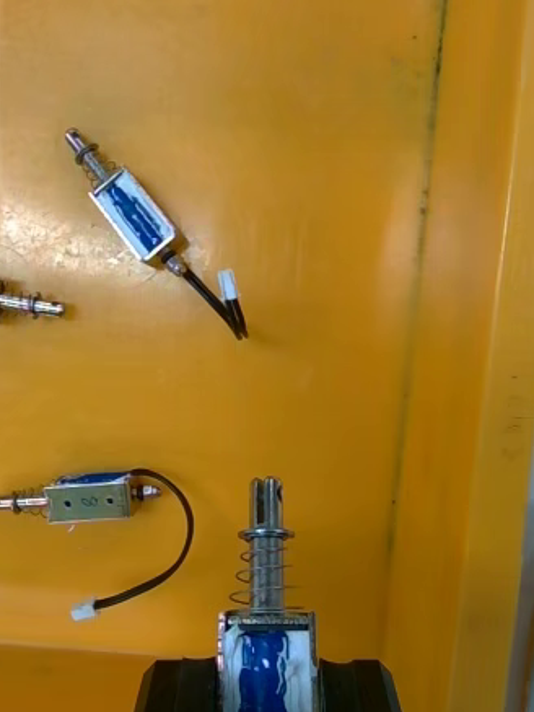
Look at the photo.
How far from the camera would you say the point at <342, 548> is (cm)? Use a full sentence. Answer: The z-distance from the camera to the point at <342, 548> is 23.7 centimetres.
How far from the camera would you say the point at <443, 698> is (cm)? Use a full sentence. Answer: The z-distance from the camera to the point at <443, 698> is 17.5 centimetres.
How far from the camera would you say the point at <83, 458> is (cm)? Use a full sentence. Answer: The z-distance from the camera to the point at <83, 458> is 23.2 centimetres.
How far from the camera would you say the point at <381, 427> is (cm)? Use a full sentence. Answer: The z-distance from the camera to the point at <381, 427> is 23.4 centimetres.
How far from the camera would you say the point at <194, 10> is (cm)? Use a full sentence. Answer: The z-distance from the camera to the point at <194, 10> is 22.2 centimetres.
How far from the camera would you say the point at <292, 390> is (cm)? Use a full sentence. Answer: The z-distance from the camera to the point at <292, 390> is 23.2 centimetres.
